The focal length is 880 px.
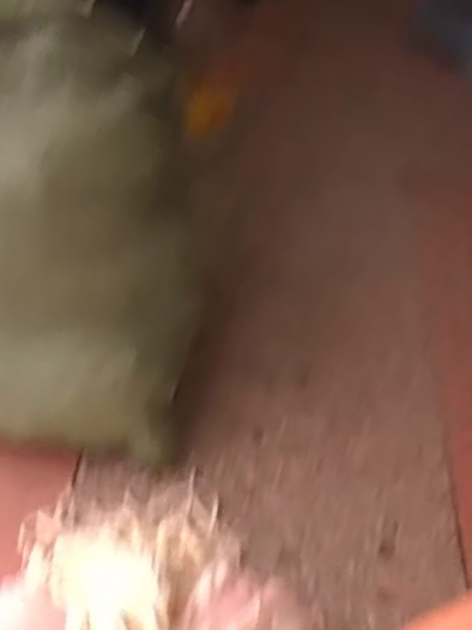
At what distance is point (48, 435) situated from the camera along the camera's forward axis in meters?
1.169

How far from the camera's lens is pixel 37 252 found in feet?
3.595

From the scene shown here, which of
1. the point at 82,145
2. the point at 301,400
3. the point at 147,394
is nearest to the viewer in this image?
the point at 82,145

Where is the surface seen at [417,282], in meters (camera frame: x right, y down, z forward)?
(0.347, -0.059, 1.753)

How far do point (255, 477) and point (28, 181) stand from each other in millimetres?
528

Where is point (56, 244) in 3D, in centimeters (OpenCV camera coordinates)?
(-22.4, -8.7, 110.3)

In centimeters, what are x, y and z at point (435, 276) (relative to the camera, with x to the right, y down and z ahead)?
(38.2, -7.0, 176.1)

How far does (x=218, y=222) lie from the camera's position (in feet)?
5.547

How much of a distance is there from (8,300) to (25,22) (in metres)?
0.320

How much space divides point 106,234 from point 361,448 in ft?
1.668

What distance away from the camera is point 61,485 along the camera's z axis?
1.151 metres

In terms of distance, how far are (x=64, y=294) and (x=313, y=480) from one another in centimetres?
43.4

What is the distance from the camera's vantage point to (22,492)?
1133mm

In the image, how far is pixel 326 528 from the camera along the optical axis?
1203 millimetres

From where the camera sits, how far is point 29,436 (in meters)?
1.166

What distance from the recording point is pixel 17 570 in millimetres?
1080

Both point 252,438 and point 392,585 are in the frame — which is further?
point 252,438

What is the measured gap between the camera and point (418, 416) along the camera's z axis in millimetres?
1435

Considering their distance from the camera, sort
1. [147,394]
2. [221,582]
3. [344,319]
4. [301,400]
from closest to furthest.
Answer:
[221,582]
[147,394]
[301,400]
[344,319]

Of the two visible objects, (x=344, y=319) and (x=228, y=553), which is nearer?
(x=228, y=553)

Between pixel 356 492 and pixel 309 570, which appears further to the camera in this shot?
pixel 356 492

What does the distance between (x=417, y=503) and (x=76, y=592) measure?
53.1 cm

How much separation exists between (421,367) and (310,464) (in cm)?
57.4
